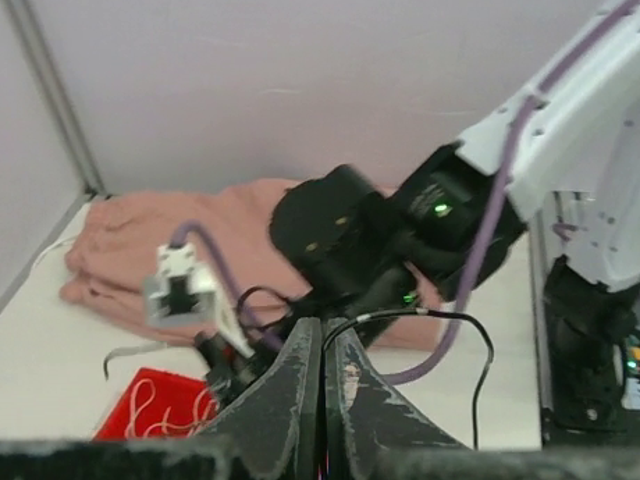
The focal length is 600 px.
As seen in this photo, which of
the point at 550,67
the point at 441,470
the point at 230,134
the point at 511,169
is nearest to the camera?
the point at 441,470

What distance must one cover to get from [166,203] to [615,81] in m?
0.67

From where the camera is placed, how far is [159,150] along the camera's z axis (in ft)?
3.25

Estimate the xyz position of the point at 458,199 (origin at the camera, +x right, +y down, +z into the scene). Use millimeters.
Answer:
(89, -26, 386)

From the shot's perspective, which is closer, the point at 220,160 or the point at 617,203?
the point at 617,203

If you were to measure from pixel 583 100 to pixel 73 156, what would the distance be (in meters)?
0.86

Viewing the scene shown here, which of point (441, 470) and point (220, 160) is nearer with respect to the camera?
point (441, 470)

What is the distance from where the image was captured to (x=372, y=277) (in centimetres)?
36.2

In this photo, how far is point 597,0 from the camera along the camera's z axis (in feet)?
2.34

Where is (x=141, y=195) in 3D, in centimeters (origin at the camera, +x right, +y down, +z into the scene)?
(-27.1, -6.7, 91.8)

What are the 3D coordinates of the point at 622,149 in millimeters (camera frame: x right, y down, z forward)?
(254, -76, 499)

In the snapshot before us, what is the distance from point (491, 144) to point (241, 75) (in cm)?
55.6

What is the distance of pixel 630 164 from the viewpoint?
49.4 centimetres

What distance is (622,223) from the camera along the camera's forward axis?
51.6cm

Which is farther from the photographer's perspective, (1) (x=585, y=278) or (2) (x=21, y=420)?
(2) (x=21, y=420)

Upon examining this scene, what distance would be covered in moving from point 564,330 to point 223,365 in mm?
430

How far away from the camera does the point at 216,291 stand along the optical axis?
36.3 centimetres

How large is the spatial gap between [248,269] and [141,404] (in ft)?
0.81

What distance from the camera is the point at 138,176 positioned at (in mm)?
1034

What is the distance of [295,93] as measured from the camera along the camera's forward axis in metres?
0.87

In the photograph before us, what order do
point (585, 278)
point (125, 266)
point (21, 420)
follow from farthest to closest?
1. point (125, 266)
2. point (21, 420)
3. point (585, 278)

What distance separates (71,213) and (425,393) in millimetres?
663

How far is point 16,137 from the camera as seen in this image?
2.900ft
